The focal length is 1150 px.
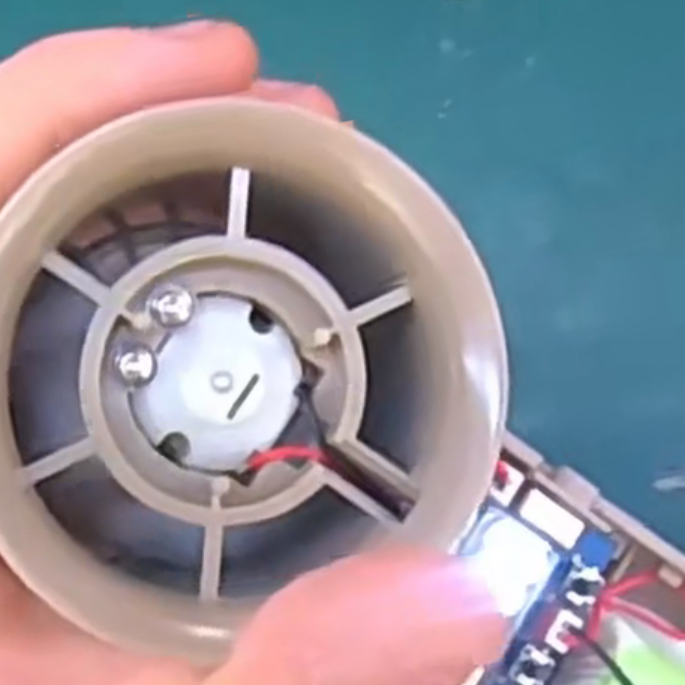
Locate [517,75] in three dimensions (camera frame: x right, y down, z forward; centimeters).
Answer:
(3.1, -4.8, 20.9)

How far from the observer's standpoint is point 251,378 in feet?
0.42

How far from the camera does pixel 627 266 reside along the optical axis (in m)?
0.21

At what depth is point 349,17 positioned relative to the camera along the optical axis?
21.2cm

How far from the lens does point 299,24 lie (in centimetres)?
21.3

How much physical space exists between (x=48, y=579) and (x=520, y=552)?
5.7cm

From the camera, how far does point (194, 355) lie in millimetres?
128

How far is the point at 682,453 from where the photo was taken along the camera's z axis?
0.20 meters

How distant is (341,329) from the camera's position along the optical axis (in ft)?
0.42

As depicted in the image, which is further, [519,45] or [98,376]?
[519,45]

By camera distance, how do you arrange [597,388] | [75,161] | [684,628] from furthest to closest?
[597,388] → [684,628] → [75,161]

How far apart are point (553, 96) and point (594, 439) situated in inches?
2.40

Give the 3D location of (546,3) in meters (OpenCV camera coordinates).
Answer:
(0.036, -0.061, 0.211)

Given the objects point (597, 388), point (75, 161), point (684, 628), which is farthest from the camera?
point (597, 388)

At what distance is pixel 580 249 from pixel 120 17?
9.6 centimetres

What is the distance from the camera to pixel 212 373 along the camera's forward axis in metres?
0.13

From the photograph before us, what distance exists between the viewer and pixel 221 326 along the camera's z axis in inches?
5.10

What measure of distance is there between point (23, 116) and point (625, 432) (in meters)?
0.13

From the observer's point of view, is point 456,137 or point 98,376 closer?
point 98,376

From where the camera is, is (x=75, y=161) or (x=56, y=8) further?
(x=56, y=8)

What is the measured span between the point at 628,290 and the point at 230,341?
0.10 m

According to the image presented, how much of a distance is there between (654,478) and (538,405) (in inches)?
0.90

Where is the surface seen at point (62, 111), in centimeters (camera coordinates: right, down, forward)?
(-2.9, -2.4, 11.6)
